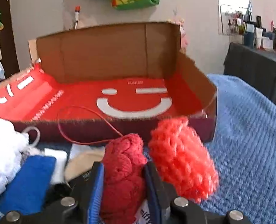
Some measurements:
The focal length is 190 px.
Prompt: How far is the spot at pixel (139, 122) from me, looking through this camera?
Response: The spot at pixel (139, 122) is at a depth of 19.9 cm.

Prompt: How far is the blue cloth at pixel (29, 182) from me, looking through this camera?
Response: The blue cloth at pixel (29, 182) is at a depth of 14.6 cm.

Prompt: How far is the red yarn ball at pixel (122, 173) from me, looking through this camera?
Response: The red yarn ball at pixel (122, 173) is at a depth of 11.2 cm.

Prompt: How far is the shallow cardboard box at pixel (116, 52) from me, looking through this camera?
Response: The shallow cardboard box at pixel (116, 52) is at a depth of 41.9 cm.

